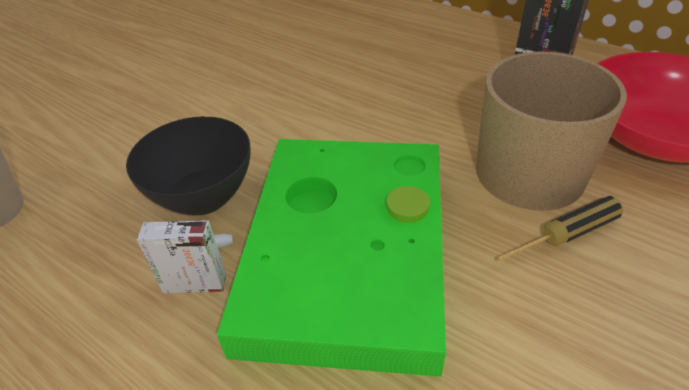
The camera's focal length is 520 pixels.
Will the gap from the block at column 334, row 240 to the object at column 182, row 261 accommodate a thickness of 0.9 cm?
yep
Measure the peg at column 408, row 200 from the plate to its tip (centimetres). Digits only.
0.7
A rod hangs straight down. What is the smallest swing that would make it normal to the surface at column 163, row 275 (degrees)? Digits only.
90
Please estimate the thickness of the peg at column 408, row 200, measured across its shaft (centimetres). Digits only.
3.4
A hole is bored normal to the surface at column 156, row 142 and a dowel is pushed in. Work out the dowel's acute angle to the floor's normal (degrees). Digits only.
74
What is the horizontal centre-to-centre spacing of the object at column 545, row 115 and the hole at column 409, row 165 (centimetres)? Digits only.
11.8
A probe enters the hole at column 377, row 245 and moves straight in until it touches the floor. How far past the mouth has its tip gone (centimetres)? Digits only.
0.4
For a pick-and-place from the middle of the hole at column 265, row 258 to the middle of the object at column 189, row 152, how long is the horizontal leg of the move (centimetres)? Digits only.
12.5
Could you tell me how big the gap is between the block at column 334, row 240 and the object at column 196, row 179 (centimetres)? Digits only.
1.8
